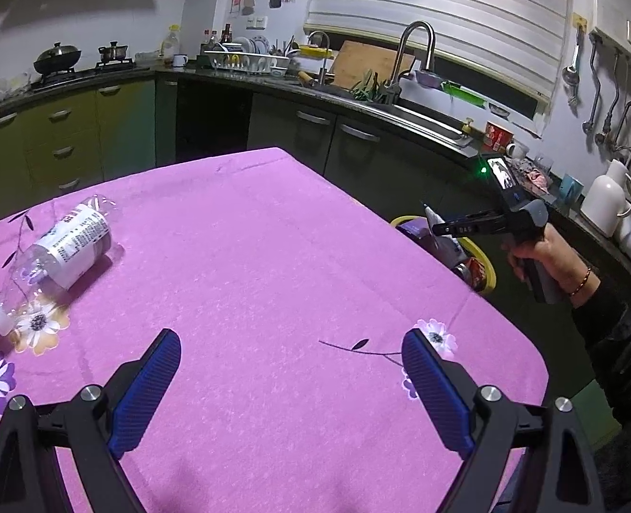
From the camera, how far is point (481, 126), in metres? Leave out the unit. 1.07
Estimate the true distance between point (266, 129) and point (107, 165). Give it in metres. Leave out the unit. 1.12
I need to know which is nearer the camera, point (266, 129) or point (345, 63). point (266, 129)
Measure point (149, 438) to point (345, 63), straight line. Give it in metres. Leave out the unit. 1.59
